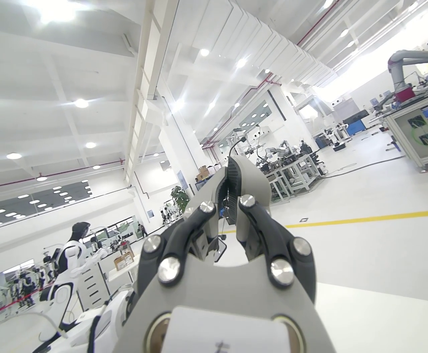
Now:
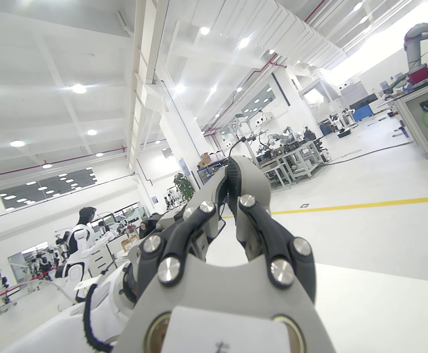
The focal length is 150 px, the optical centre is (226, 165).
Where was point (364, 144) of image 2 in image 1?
[359, 157]
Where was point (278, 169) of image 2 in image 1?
[276, 182]
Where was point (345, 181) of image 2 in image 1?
[343, 194]
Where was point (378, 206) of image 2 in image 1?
[376, 220]
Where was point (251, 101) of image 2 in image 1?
[249, 116]
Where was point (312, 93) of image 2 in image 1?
[307, 108]
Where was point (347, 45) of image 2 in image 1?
[337, 66]
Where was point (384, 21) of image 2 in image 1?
[370, 45]
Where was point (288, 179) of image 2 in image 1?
[286, 192]
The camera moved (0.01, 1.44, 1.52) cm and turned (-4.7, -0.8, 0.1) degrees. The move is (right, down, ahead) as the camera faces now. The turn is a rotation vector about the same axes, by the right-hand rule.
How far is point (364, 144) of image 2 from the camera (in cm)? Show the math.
In image 1: (359, 157)
Lens distortion: small
Corrected for the turn = (359, 157) rotated by (4.7, 0.8, -0.1) degrees = (364, 144)
Disparity in x = 364 - 364 = 0 px, too small to triangulate
Depth by eye ~ 392.7 cm
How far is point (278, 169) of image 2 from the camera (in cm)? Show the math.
In image 1: (276, 182)
Lens distortion: small
Corrected for the turn = (276, 182) rotated by (4.7, 0.8, -0.1) degrees = (278, 170)
Disparity in y = 170 - 169 = 1 px, too small to triangulate
Depth by eye ~ 422.2 cm
